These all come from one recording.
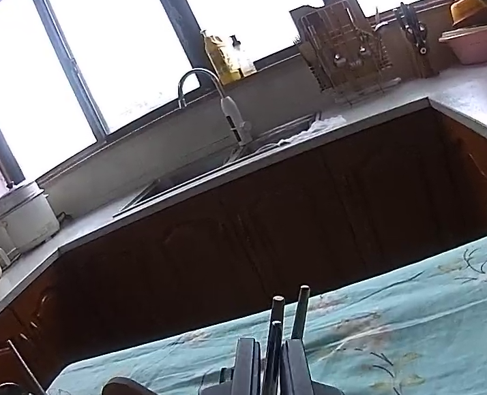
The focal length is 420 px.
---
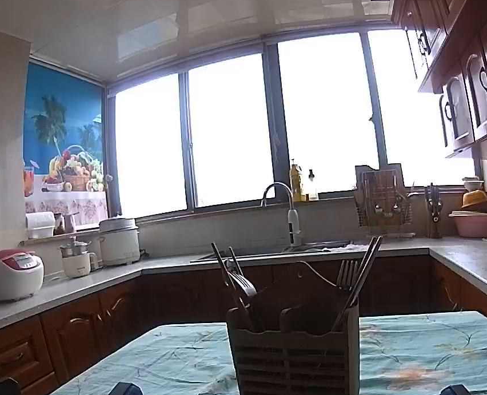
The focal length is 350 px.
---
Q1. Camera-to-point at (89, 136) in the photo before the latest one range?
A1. 215 centimetres.

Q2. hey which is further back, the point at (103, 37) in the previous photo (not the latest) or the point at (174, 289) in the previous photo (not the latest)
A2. The point at (103, 37) in the previous photo (not the latest).

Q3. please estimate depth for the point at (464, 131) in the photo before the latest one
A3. 87 centimetres.

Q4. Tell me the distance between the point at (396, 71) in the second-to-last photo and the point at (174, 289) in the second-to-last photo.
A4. 115 centimetres.

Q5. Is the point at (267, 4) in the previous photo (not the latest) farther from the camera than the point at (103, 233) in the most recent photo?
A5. No.

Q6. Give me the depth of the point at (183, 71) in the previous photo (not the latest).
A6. 197 centimetres.

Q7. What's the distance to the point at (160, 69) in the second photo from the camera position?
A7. 259 centimetres.

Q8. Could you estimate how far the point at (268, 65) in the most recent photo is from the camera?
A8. 237 centimetres.

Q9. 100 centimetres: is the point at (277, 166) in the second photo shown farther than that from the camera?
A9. Yes.

